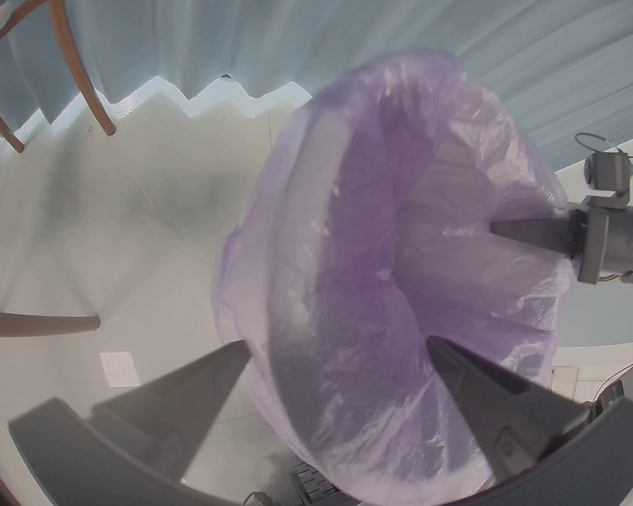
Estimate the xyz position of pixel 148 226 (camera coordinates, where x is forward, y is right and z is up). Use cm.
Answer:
(34.5, -33.6, 4.8)

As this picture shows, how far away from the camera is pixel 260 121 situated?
470 mm

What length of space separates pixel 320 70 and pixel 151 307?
66.4 cm

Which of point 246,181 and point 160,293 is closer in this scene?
point 160,293

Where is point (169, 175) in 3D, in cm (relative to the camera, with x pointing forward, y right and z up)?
(37.2, -31.7, 16.0)

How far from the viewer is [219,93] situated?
0.432 meters

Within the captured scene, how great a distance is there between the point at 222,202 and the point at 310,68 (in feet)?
1.371

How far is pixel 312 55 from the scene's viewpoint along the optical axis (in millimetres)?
386

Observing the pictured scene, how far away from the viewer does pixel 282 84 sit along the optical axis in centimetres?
46.1

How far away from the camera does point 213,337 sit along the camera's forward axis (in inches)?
14.41

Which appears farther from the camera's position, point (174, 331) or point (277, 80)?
point (277, 80)

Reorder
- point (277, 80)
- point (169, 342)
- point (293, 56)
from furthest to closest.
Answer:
1. point (277, 80)
2. point (293, 56)
3. point (169, 342)

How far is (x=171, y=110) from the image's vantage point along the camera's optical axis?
0.380 meters

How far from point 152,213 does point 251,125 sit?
12.39 inches

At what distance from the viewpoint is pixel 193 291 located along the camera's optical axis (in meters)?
0.366

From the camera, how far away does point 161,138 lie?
1.206ft

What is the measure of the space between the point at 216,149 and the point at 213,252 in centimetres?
23.7

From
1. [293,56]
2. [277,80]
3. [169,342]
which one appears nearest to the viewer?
[169,342]

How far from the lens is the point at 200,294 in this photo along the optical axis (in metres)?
0.371

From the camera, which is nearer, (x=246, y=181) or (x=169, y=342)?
(x=169, y=342)

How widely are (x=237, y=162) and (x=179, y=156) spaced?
0.134 m

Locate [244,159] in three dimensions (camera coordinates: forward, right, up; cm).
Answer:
(44.0, -17.1, 21.6)

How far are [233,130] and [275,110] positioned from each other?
142 millimetres
